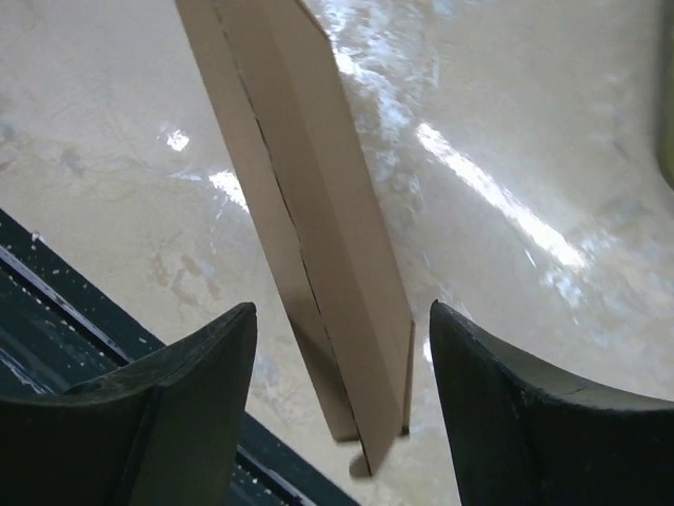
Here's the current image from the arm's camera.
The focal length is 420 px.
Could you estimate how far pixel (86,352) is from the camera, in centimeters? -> 33.3cm
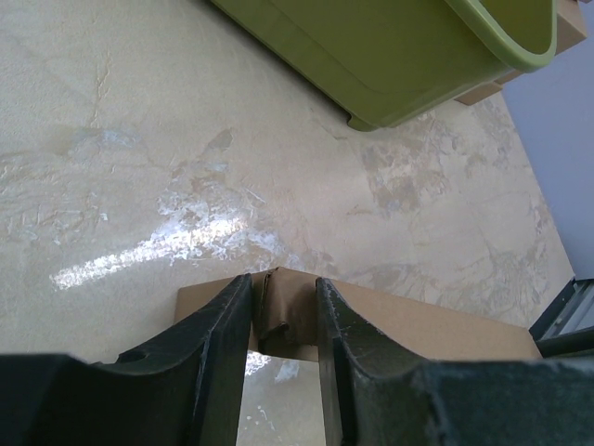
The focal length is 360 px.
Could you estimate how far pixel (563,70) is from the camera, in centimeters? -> 57.4cm
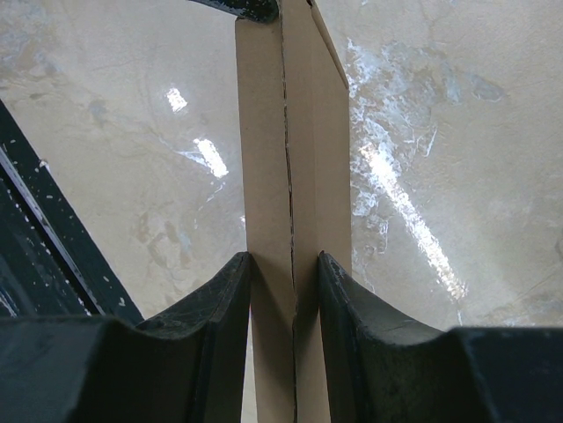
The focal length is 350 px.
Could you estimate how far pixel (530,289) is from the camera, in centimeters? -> 25.4cm
